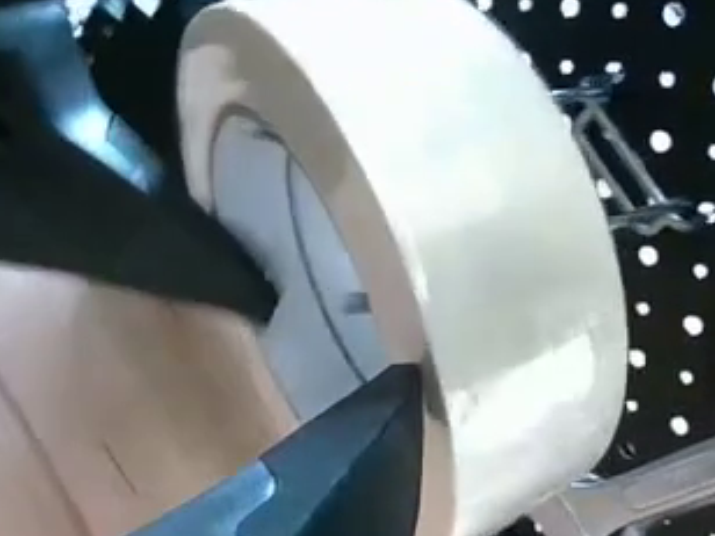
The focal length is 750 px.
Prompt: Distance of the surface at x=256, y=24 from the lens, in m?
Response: 0.140

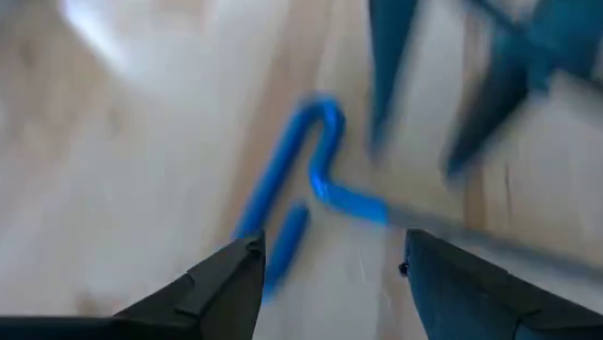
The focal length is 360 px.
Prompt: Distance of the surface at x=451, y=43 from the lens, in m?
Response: 0.218

